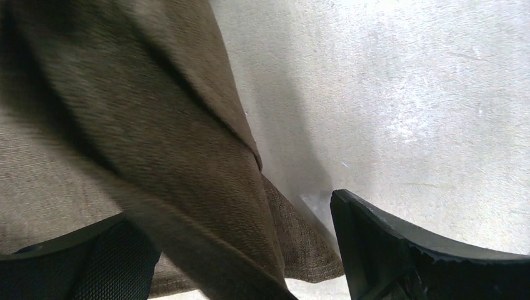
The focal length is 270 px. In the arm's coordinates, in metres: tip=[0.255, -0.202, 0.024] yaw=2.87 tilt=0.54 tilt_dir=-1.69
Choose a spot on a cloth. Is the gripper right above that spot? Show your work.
Cloth: at (127, 140)
Spot straight below the gripper: (255, 197)
Gap right in the picture ≈ -0.037 m
Gap up in the picture ≈ 0.044 m
Picture right, in the arm's axes = (cos(yaw), sin(yaw)) = (cos(2.87), sin(2.87)) = (-0.963, 0.268)
Picture up, in the arm's axes = (-sin(yaw), cos(yaw)) = (-0.268, -0.963)
Move = gap right × picture right + gap up × picture up = -0.037 × (-0.963, 0.268) + 0.044 × (-0.268, -0.963) = (0.024, -0.052) m
New position = tip + move = (0.255, -0.202) + (0.024, -0.052) = (0.279, -0.254) m
Length of the move = √(0.024² + (-0.052)²) = 0.057 m
Lined up (within 0.02 m)? 0.057 ≥ 0.02, so no
